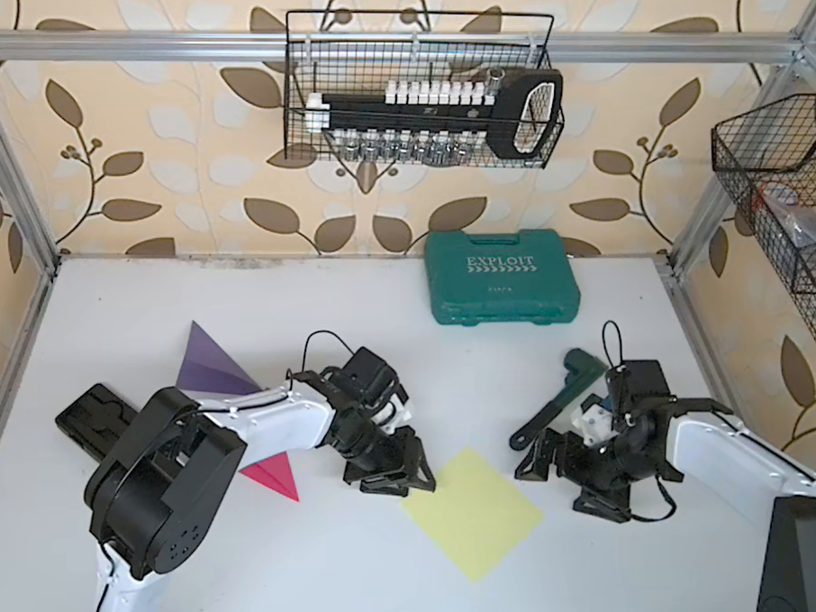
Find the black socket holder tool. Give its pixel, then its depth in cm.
(517, 114), 86.1 cm
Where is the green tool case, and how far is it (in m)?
(525, 278), 1.143 m
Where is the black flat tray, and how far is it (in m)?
(96, 410), 1.008 m
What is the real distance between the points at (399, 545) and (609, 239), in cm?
70.3
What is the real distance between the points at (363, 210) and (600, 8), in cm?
47.6
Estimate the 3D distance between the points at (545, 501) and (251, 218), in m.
0.680
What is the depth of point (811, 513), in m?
0.459
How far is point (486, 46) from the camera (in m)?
0.925
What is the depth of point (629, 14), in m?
0.922
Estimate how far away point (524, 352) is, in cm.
108.8
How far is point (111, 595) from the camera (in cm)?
57.2
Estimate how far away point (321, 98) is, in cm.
84.5
